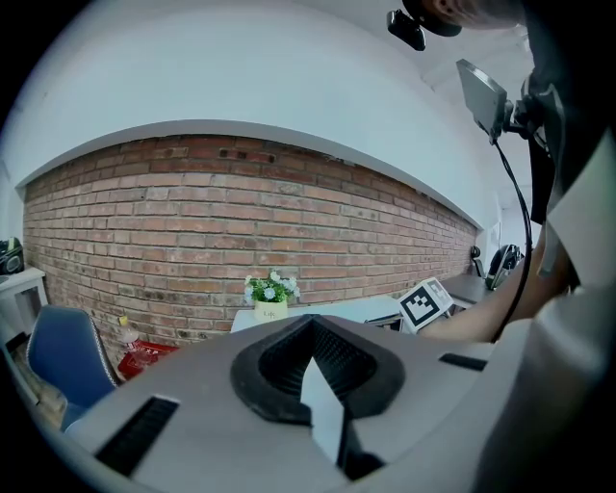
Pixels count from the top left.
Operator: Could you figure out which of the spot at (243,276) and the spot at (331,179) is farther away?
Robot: the spot at (331,179)
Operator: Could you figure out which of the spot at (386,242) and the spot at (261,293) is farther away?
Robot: the spot at (386,242)
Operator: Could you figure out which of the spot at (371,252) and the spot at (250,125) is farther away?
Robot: the spot at (371,252)
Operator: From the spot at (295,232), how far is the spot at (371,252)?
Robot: 16.4 in
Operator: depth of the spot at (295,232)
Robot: 23.0 in
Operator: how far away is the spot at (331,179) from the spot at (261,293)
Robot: 21.6 in
